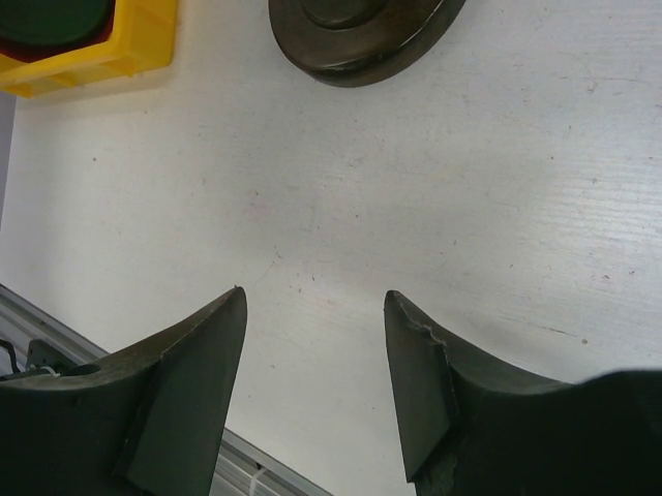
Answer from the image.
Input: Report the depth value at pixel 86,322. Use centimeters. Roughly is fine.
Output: The camera is 48 cm from pixel 86,322.
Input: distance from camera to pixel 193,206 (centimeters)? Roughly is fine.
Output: Depth: 38 cm.
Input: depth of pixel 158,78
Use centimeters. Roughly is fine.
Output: Looks like 41 cm.
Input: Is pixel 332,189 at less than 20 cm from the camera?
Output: No.
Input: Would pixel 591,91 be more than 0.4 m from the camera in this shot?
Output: No.
